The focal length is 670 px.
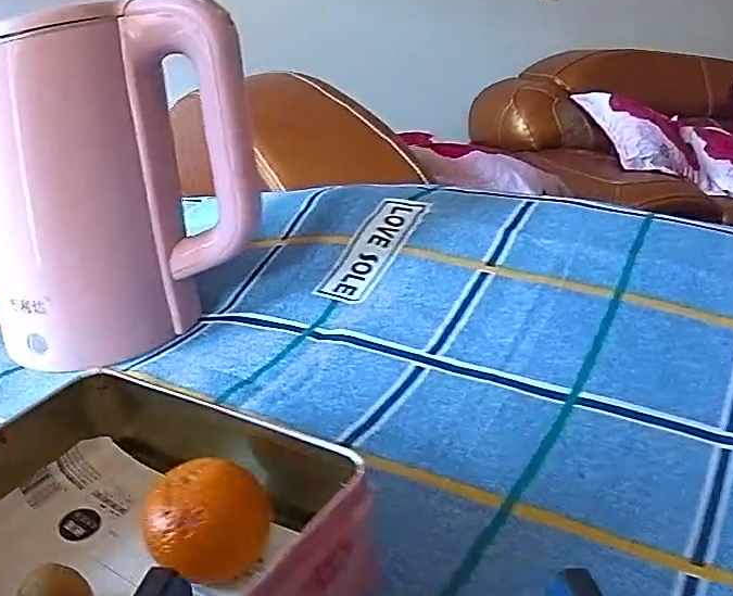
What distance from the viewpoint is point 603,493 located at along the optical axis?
0.248 m

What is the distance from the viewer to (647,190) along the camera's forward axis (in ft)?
6.290

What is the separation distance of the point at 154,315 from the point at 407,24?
7.454 ft

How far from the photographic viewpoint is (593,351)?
32.5 cm

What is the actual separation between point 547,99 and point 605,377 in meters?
2.246

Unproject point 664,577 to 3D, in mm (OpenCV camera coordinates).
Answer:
(107, 96, 205)

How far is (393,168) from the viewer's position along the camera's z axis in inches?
45.11

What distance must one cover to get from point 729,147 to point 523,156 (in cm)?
82.6

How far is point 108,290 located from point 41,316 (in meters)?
0.044

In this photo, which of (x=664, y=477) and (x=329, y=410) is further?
(x=329, y=410)

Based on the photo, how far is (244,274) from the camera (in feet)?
1.504

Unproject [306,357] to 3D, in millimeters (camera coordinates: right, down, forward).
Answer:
(-32, 32, 361)

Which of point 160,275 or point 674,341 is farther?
point 160,275

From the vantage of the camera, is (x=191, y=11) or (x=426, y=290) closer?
(x=191, y=11)

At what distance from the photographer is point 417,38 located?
2.420m

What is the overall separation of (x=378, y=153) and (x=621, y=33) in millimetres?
2141

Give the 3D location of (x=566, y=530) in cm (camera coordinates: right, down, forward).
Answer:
(7.5, 8.5, 23.0)

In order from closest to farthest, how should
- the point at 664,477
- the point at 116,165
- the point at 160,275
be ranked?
the point at 664,477 < the point at 116,165 < the point at 160,275

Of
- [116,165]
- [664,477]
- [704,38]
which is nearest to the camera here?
[664,477]

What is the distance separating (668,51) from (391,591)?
3253 millimetres

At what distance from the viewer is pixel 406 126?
252.0 cm

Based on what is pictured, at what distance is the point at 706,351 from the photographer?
0.307m

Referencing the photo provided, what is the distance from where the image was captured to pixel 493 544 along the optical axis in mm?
227
